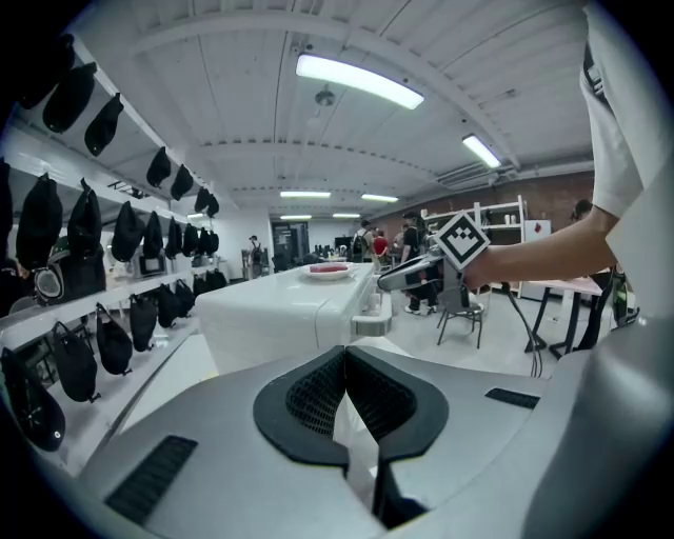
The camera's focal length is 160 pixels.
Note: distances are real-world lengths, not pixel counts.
Q: Between the spot at pixel (x=301, y=160) and the spot at pixel (x=448, y=332), what's the distance?
A: 3.52 m
Q: Between the spot at pixel (x=394, y=218) and the spot at pixel (x=440, y=241), what's the distance?
A: 5.21 m
Q: Between the spot at pixel (x=399, y=197) and the spot at pixel (x=265, y=135), what's the distance?
A: 4.20 m
Q: Quick one: the spot at pixel (x=394, y=218) or the spot at pixel (x=448, y=332), which is farther out from the camera?
A: The spot at pixel (x=394, y=218)
Q: Guess how far the spot at pixel (x=265, y=135) is from the lens.
A: 1.87 m
